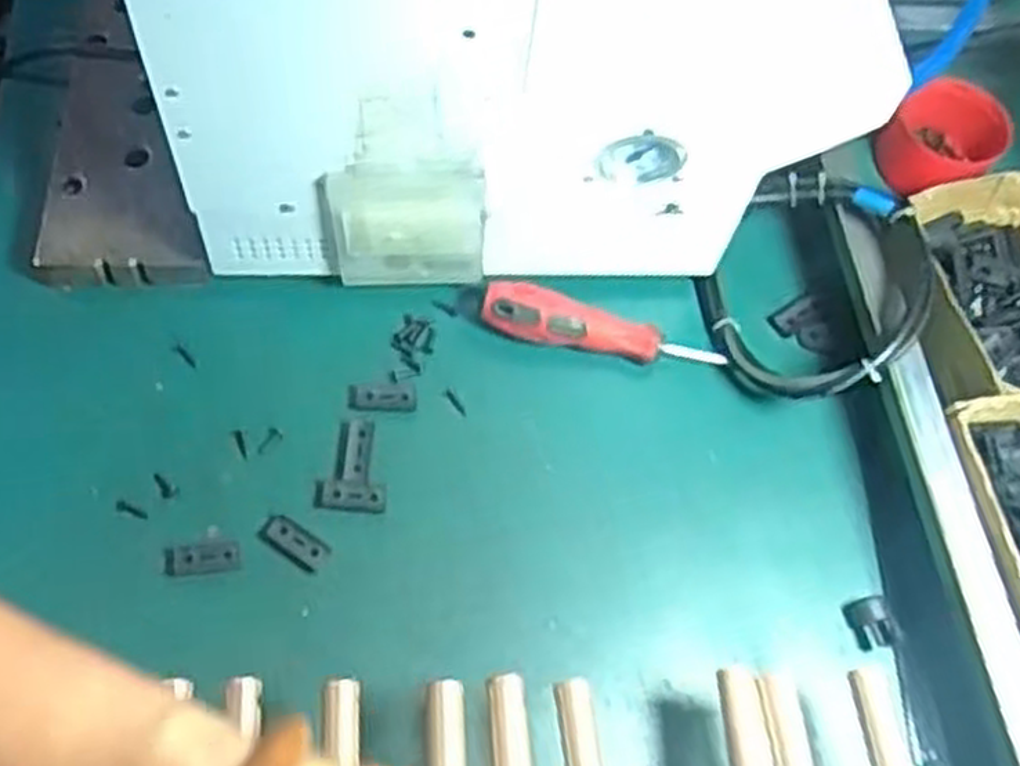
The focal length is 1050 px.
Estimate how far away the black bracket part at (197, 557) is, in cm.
54.0
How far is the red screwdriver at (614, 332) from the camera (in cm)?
59.9
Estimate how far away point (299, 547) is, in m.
0.547
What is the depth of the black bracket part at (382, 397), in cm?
58.8
